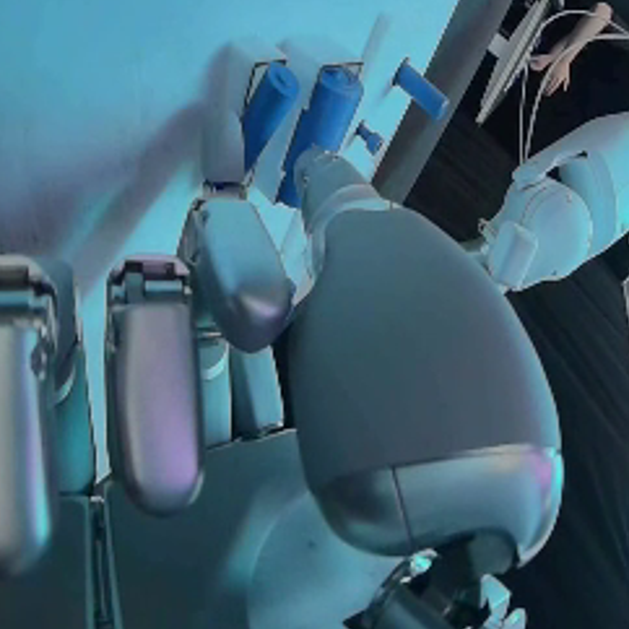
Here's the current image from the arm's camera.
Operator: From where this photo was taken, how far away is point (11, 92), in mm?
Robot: Point (11, 92) sits about 58 mm away.
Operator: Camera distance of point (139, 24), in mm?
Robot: 76 mm.
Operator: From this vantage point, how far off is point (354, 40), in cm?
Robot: Roughly 16.7 cm from the viewpoint.
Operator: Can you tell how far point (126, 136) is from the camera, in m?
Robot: Roughly 0.098 m.
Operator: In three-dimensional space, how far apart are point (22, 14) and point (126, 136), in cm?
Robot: Just about 4.9 cm.
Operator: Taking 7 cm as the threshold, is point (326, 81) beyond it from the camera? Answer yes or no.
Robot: yes
